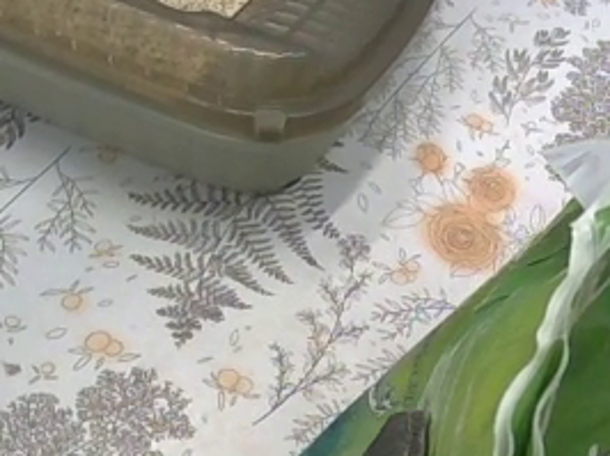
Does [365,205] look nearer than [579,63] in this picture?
Yes

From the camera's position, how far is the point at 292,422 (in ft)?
1.330

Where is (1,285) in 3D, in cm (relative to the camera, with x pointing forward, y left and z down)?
(42.9, 13.6, 2.7)

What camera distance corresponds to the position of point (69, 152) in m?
0.481

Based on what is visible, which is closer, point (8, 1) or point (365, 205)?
point (8, 1)

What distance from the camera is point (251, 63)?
407 millimetres

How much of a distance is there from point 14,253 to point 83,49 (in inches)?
3.92

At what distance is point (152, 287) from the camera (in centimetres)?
43.9

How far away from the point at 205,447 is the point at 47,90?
18.8 cm

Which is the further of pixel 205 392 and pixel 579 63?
pixel 579 63

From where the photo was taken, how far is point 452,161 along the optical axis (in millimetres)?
518

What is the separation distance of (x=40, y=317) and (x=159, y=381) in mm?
61

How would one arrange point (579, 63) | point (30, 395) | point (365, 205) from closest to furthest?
point (30, 395)
point (365, 205)
point (579, 63)

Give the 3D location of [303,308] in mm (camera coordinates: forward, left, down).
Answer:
(443, 0, 40)

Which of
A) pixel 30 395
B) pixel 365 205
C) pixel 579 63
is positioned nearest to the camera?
pixel 30 395

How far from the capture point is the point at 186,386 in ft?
1.343

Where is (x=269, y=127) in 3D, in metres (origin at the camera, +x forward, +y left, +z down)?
(0.416, 0.015, -0.044)

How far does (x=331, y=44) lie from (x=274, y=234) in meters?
0.099

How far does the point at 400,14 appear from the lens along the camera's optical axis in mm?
470

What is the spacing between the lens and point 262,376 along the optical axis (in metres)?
0.418

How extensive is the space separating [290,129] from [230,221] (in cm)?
7.2

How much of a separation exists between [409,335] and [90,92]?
7.27 inches

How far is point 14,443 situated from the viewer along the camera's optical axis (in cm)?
38.4
